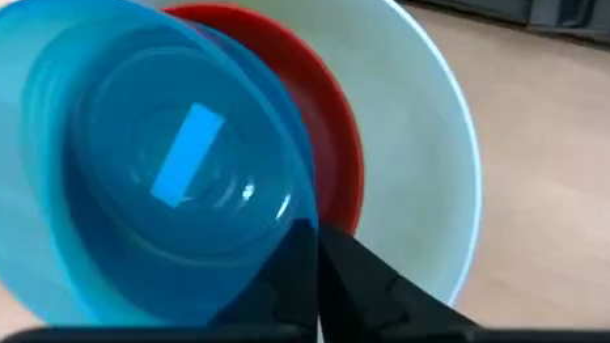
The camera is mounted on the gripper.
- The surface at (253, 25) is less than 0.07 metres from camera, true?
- No.
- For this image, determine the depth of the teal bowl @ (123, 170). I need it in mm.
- Its depth is about 147 millimetres.
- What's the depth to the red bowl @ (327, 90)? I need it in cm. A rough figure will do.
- The red bowl @ (327, 90) sits about 14 centimetres away.
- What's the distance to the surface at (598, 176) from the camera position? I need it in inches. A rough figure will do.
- 7 inches, roughly.
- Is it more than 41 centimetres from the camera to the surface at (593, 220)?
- No.
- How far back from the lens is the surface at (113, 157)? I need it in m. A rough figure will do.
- It's about 0.15 metres away.
